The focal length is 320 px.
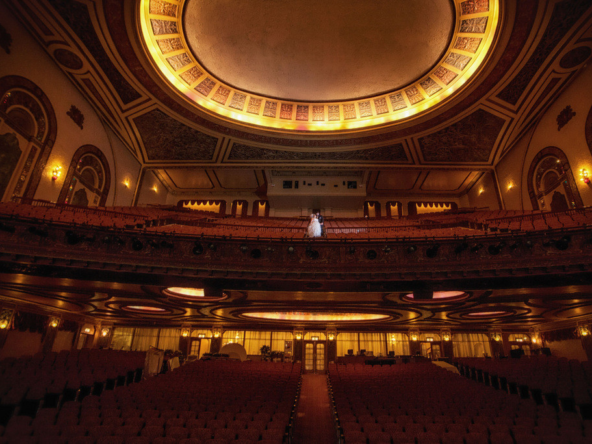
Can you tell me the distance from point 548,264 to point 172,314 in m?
14.2

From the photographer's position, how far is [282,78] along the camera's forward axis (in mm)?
14642

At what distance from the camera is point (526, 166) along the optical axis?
46.2 feet

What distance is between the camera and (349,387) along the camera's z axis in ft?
25.6

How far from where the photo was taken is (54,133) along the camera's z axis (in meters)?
11.5

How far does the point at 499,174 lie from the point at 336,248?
12116 millimetres

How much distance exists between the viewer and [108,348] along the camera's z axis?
15.6m

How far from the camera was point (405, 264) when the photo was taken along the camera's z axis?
8.50m

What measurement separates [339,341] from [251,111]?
12471mm

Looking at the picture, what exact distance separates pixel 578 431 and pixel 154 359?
12641 millimetres

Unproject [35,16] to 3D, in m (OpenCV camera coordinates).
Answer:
(-7.71, -6.09, 9.85)

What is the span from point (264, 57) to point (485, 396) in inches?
539

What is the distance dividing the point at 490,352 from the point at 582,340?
15.0 feet

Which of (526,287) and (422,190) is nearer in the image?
(526,287)

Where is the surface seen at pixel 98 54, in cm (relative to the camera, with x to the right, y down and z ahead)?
(-674, -573, 1129)

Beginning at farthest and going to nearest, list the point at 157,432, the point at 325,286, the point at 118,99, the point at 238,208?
the point at 238,208 → the point at 118,99 → the point at 325,286 → the point at 157,432

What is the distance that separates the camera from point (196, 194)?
69.2 feet

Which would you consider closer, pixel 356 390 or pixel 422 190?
pixel 356 390

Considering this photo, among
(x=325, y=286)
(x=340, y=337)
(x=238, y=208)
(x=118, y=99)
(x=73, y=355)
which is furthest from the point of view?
(x=238, y=208)

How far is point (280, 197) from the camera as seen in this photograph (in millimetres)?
18412

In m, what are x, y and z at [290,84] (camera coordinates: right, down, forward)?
(-0.25, -6.37, 14.97)

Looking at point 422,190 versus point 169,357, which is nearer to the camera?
point 169,357

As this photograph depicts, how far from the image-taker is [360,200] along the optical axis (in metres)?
18.5
